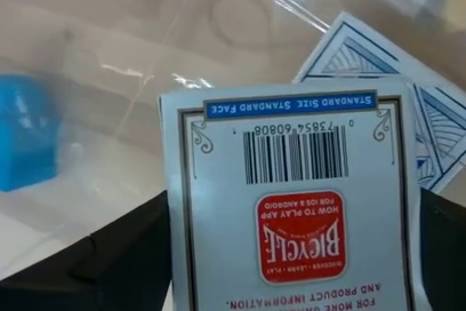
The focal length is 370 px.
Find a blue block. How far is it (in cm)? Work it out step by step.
Location: (9, 146)
Edges: (11, 74), (11, 190)
Span in pixels = 190 - 74 = 116 px
Actual span ≈ 5.9 cm
Depth = focal length * actual span / span in pixels = 370 * 5.9 / 116 = 18.8 cm
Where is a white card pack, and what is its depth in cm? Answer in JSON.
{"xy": [292, 228], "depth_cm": 8.8}
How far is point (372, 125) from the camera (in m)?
0.091
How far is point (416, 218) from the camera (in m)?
0.093
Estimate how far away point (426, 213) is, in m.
0.089
